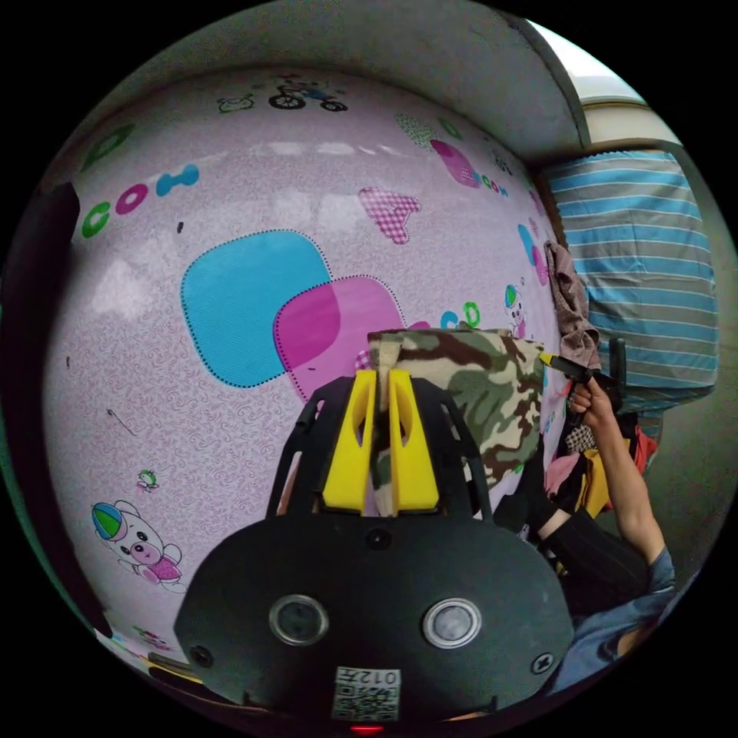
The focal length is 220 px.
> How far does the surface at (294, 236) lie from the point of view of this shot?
17.7 cm
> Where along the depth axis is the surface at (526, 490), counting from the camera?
43.2 cm
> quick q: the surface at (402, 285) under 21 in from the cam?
Yes
